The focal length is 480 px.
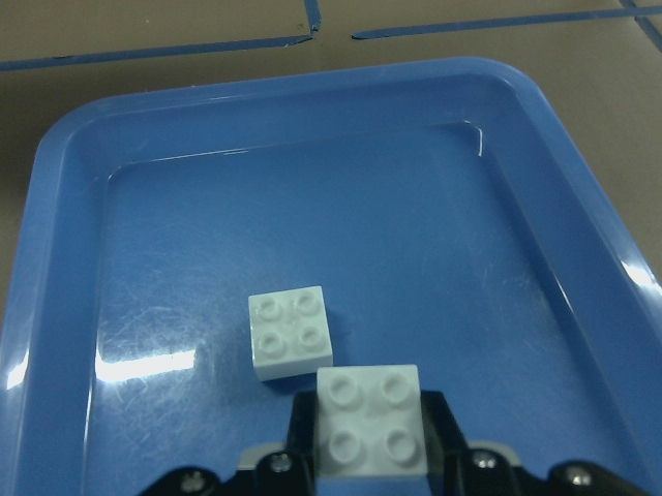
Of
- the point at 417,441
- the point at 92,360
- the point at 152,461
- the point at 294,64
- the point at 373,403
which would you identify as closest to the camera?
the point at 417,441

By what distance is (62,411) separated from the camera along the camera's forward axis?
0.188 metres

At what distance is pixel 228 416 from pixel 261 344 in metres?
0.035

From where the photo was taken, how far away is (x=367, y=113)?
0.278 metres

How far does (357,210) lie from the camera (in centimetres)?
25.5

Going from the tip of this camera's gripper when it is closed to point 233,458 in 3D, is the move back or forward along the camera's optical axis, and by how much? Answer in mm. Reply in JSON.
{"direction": "forward", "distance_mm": 28}

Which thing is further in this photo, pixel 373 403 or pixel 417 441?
pixel 373 403

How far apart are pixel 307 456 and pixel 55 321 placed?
140 mm

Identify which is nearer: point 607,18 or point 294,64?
point 294,64

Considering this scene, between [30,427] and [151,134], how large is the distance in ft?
0.513

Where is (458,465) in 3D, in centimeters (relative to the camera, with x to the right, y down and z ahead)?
(2.7, 5.0, 10.8)

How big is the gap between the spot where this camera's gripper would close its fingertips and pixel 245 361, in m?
0.072

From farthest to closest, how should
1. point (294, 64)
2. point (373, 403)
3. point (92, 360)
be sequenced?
point (294, 64) > point (92, 360) > point (373, 403)

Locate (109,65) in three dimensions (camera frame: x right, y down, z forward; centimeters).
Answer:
(-15.5, -12.2, 32.4)

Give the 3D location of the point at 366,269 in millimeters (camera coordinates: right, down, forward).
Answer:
(14, 12, 235)

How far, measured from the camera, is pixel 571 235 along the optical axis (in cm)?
22.4

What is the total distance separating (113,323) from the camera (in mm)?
219

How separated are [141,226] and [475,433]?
0.617ft

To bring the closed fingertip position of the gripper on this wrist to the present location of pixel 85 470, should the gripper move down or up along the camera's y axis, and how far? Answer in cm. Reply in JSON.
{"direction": "down", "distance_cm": 2.8}

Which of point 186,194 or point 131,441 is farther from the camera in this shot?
point 186,194

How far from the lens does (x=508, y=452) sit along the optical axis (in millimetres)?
112

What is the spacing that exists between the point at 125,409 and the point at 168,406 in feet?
0.058

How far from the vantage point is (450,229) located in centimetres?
24.8

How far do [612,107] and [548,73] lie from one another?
0.047m

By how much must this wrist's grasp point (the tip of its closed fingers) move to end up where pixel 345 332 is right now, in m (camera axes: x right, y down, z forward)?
(-0.007, -0.020, 0.058)

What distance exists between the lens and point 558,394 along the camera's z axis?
0.662 ft

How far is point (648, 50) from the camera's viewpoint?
1.103ft
